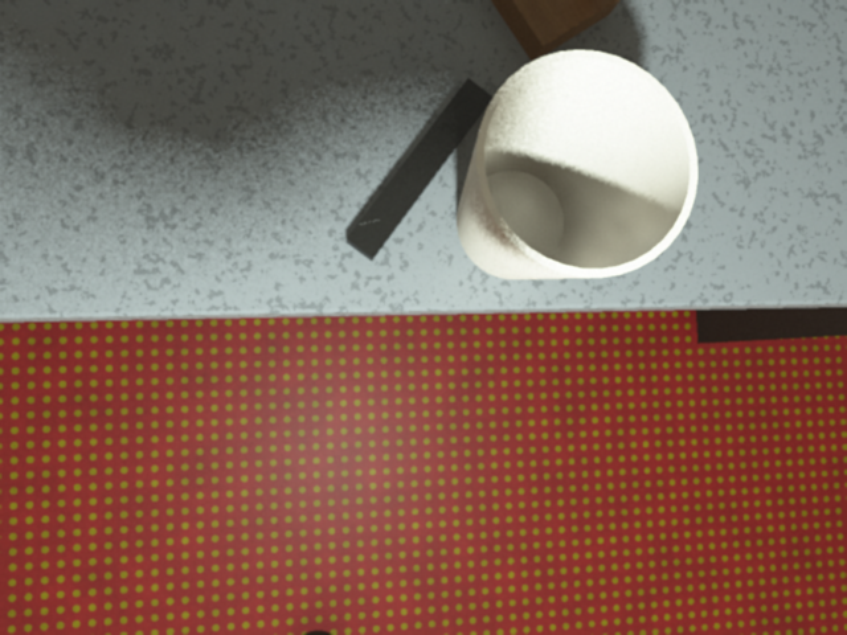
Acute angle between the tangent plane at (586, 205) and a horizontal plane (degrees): 83 degrees
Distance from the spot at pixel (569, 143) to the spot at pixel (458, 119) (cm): 6.5 centimetres
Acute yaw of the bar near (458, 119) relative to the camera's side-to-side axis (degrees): 54 degrees
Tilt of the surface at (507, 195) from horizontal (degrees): 0 degrees
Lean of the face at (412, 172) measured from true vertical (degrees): 90 degrees
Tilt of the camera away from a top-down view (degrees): 9 degrees
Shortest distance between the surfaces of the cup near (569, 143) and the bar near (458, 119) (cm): 1.7 centimetres
